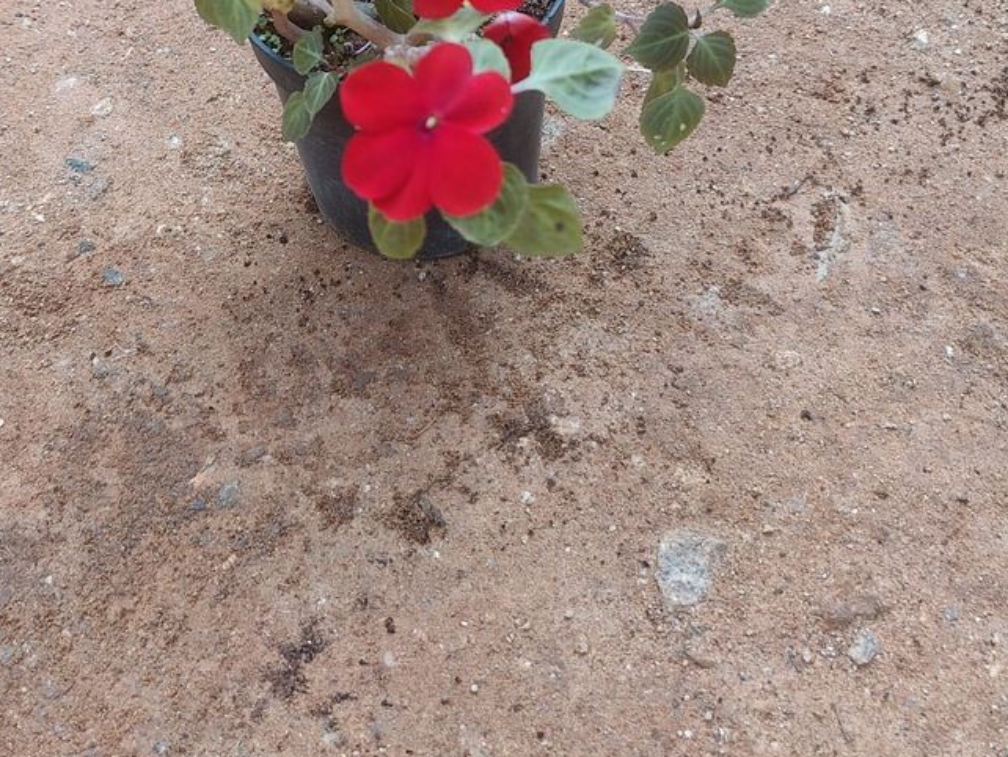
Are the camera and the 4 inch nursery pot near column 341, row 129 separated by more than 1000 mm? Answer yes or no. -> no
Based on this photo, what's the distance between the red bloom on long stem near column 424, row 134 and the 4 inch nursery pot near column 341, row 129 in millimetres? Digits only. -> 199
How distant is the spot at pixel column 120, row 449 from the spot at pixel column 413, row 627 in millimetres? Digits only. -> 132
